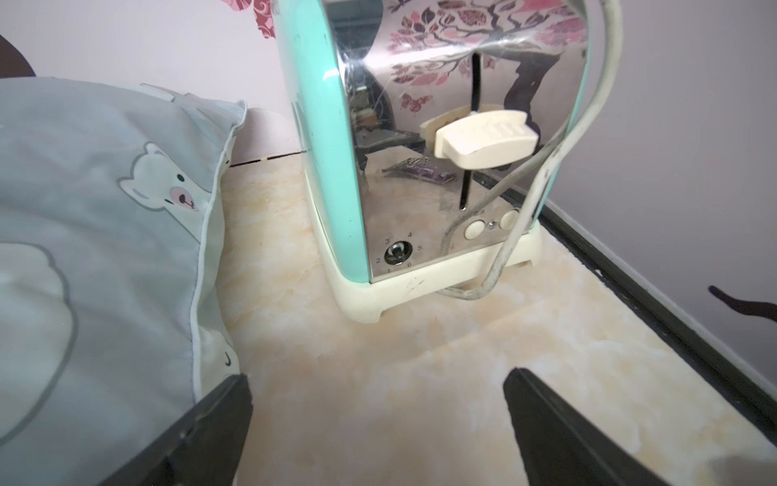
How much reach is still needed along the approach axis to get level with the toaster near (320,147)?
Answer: 7.1 centimeters
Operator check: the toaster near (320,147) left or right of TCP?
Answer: left
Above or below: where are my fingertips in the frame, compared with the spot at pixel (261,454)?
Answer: above
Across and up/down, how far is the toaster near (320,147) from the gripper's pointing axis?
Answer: left 3.0 centimeters, up 6.6 centimeters
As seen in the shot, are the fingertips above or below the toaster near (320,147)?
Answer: below
